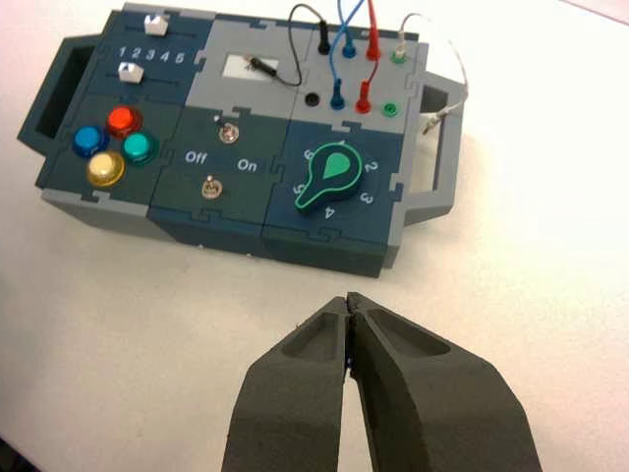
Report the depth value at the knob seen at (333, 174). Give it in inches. Approximately 12.8 in.
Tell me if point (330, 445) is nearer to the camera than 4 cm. No.
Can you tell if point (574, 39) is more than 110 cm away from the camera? No.
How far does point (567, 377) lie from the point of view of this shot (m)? Approximately 0.366 m.
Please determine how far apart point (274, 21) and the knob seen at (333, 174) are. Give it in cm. Approximately 18.7 cm.
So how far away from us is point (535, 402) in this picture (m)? Approximately 0.363 m.
